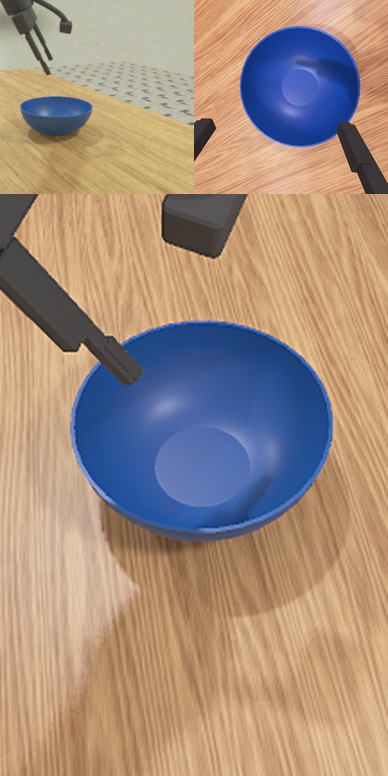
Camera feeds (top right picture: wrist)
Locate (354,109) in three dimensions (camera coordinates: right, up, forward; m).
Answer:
(0.098, -0.019, 0.191)

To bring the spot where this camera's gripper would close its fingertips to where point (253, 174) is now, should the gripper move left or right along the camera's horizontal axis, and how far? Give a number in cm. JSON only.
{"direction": "left", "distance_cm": 8.6}

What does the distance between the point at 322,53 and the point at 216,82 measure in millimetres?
261

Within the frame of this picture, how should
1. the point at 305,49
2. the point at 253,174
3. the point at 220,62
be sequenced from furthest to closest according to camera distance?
1. the point at 253,174
2. the point at 220,62
3. the point at 305,49

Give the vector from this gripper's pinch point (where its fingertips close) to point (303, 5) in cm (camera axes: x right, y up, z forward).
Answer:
(3.7, 20.8, 15.1)

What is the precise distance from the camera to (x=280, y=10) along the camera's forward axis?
26.1 centimetres

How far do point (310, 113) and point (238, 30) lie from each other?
0.807 ft

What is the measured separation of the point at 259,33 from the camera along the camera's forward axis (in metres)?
0.275

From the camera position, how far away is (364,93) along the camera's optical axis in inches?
9.96

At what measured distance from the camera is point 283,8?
25.9 cm

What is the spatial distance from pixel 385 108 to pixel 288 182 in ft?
0.930

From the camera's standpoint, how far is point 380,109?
25.2 centimetres

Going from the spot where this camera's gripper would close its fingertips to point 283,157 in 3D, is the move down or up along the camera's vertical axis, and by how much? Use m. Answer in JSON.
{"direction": "down", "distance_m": 0.127}

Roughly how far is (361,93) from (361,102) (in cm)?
1.8

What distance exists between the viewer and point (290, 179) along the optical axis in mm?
310

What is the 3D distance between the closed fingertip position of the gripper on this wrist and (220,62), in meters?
0.277

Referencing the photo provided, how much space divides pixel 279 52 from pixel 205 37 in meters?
0.198

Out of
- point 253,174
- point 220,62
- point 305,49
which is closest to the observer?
point 305,49

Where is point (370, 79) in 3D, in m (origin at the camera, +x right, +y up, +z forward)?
(0.158, 0.036, 0.248)

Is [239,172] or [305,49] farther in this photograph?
[239,172]

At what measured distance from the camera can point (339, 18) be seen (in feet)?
0.798

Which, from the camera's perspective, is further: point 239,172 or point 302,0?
point 239,172

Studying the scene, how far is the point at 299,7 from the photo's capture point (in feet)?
0.831

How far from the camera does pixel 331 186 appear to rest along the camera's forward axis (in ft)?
0.961

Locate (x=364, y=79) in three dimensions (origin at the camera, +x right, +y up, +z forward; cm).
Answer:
(14.7, 3.4, 25.0)

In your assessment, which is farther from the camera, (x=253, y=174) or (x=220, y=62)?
(x=253, y=174)

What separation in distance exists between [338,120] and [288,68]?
5.73 inches
